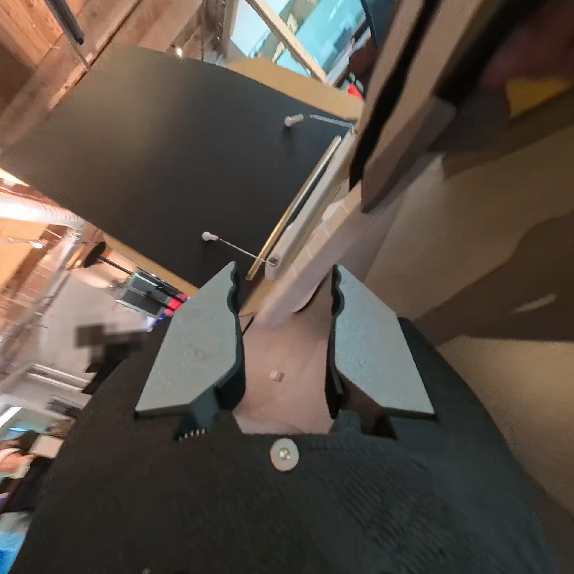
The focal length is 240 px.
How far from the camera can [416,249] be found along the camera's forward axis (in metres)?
0.23

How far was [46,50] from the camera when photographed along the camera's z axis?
2.78 meters

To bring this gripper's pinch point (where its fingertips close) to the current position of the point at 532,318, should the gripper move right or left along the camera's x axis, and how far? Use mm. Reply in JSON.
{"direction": "right", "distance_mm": 136}

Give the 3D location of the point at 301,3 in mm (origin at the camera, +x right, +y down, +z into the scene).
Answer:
(290, -5558, 4716)

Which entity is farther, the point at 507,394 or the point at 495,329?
the point at 495,329

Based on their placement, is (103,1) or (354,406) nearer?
(354,406)

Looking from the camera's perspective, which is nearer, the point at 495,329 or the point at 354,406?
the point at 354,406

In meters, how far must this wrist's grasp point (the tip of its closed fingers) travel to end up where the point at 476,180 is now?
0.20

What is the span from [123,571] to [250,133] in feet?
1.22

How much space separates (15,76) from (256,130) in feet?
14.22

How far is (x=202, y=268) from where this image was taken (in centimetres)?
27.4

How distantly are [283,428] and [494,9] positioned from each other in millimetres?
293

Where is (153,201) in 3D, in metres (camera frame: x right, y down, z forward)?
(-0.165, -0.106, 0.298)

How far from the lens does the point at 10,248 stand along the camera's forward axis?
152.84 inches

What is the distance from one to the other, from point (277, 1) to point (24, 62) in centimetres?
466.2

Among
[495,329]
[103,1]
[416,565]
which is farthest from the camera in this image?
[103,1]

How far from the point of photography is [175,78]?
1.170ft

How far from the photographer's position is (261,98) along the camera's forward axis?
0.33 m

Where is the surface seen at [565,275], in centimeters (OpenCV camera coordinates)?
(15.2, -0.6, 13.2)

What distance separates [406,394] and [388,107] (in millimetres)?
151

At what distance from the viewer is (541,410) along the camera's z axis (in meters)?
0.11

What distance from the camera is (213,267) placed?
0.898 feet

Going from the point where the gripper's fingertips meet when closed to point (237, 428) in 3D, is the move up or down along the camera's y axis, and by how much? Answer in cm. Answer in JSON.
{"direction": "down", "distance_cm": 4.9}

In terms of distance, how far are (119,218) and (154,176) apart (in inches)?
2.74

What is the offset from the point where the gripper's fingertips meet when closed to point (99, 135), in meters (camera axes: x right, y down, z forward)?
(-0.267, -0.201, 0.190)

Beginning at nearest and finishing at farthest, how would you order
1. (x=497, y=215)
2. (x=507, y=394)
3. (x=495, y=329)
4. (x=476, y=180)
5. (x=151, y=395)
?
(x=151, y=395), (x=507, y=394), (x=495, y=329), (x=497, y=215), (x=476, y=180)

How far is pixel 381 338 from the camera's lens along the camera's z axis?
8.2 centimetres
